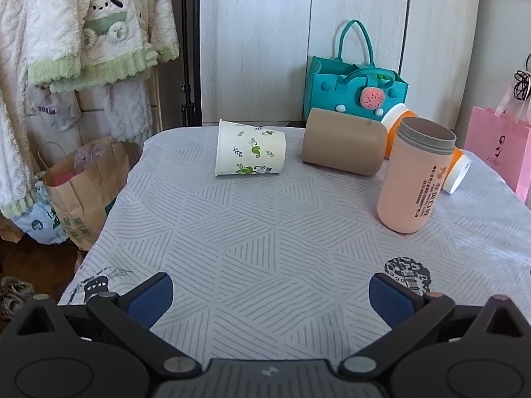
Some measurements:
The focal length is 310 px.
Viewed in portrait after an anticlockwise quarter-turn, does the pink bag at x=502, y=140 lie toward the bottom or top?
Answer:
Top
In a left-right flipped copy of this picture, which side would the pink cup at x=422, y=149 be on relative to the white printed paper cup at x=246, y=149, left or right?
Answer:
Left
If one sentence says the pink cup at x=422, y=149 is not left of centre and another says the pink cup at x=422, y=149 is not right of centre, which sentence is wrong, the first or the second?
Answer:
The second
